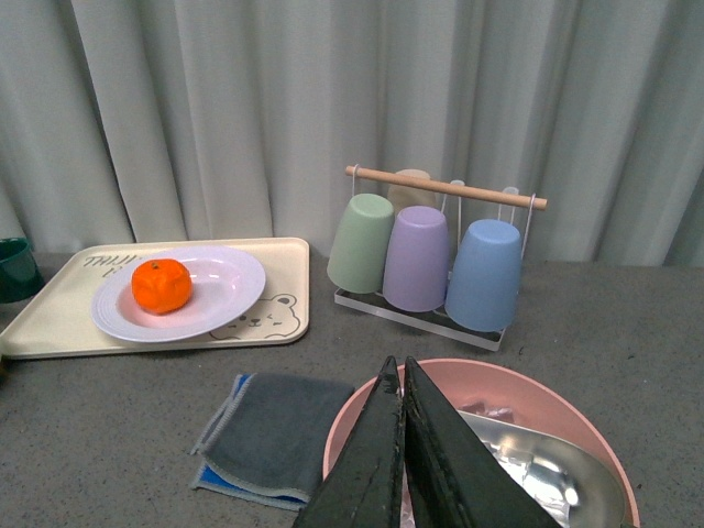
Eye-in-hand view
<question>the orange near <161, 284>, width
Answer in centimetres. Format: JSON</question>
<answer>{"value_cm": 7.6}</answer>
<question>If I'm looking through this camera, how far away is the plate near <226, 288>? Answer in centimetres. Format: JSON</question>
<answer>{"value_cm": 64.6}</answer>
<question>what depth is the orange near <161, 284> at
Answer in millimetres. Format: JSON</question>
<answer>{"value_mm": 565}</answer>
